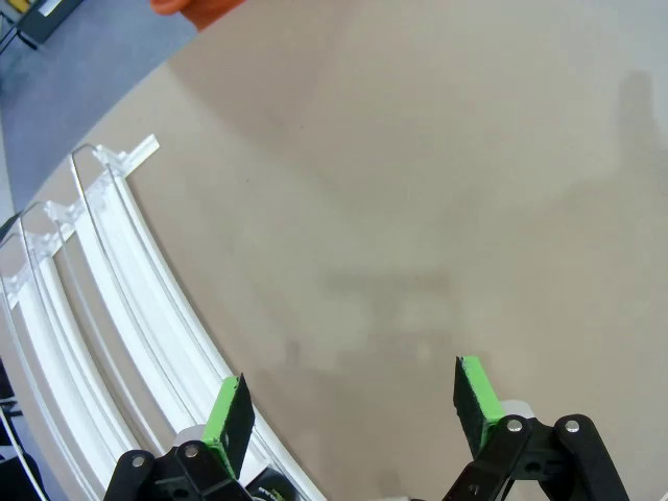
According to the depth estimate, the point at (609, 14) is 24 cm from the camera.
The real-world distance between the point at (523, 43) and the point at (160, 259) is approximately 34 cm.
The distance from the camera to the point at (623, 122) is 23 cm.
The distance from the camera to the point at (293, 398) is 24 cm.
